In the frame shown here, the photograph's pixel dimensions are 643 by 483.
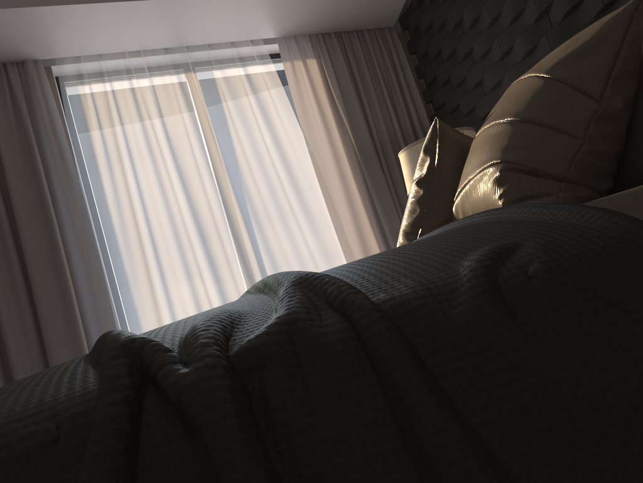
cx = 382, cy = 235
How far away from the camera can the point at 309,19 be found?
3838 millimetres

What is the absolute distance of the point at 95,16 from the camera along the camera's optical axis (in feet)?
10.1

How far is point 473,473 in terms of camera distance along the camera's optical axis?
0.32 meters

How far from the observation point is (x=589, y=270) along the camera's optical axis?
1.38ft

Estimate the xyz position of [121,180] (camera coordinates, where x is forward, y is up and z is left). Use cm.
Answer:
(337, 34, 159)

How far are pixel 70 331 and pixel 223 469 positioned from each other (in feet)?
10.4

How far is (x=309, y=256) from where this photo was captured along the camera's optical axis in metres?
3.74

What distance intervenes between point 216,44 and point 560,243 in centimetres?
381

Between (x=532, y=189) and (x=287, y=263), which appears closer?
(x=532, y=189)

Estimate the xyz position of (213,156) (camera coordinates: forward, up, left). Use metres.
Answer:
(3.61, 0.52, 1.10)

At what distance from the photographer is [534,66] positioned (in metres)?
1.31

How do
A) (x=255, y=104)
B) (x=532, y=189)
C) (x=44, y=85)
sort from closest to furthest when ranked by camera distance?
(x=532, y=189) → (x=44, y=85) → (x=255, y=104)

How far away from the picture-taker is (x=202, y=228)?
350cm

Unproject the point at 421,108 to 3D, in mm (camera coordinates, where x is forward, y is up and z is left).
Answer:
(4249, 979, -304)

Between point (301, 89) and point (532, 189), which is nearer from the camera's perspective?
point (532, 189)

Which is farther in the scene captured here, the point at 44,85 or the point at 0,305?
the point at 44,85

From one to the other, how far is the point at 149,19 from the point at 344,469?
354cm

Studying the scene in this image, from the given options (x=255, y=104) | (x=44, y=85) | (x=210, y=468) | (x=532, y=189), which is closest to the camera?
(x=210, y=468)

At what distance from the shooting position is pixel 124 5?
308 centimetres

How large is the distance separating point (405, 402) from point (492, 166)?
942 millimetres

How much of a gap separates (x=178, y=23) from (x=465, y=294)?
3.54m

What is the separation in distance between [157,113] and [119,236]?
2.80 ft

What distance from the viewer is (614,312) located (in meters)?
0.40
